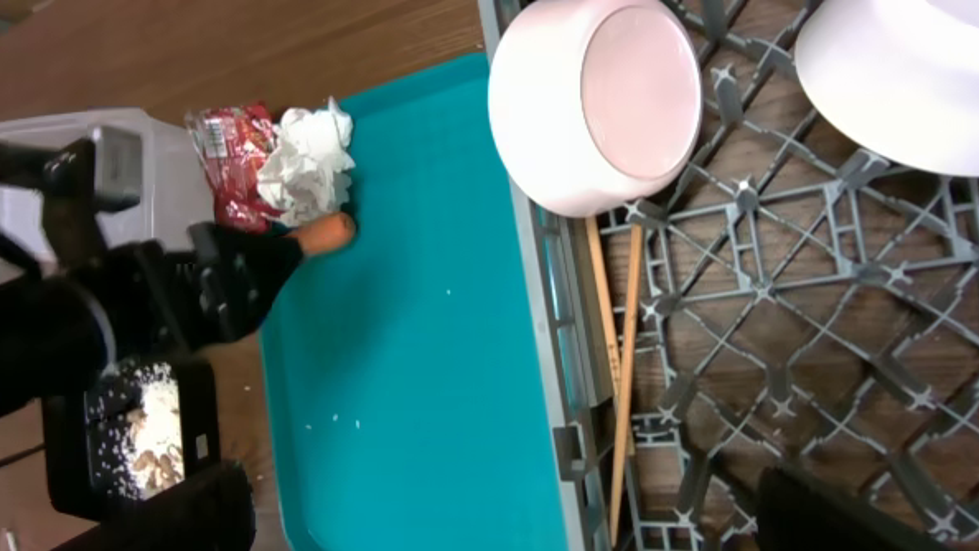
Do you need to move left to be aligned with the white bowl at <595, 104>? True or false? false
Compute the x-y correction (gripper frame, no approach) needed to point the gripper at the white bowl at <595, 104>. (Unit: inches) right 1.6 in, up 1.9 in
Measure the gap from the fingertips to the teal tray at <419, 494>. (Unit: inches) around 15.0 in
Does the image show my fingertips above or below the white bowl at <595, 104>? below
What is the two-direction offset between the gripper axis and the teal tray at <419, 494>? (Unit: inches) left 2.9 in, down 10.4 in
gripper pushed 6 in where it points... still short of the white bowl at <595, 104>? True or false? true
